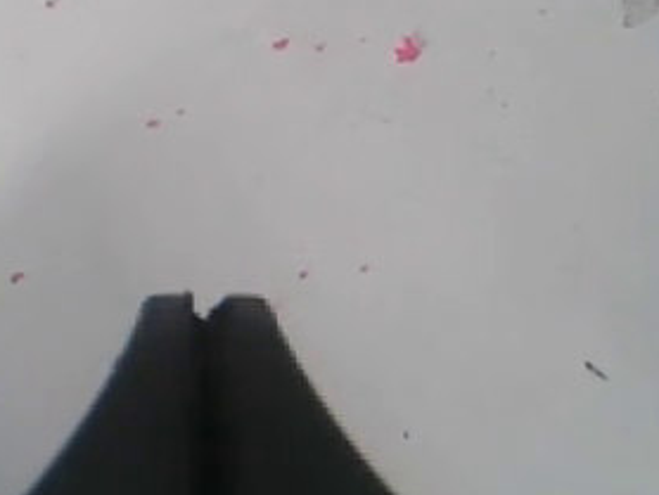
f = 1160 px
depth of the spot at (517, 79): 39cm
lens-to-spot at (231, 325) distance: 11cm
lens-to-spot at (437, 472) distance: 34cm
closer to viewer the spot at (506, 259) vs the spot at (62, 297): The spot at (506, 259)
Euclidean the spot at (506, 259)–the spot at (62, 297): 17cm
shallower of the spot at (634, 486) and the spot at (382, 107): The spot at (634, 486)
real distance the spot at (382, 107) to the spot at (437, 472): 13cm
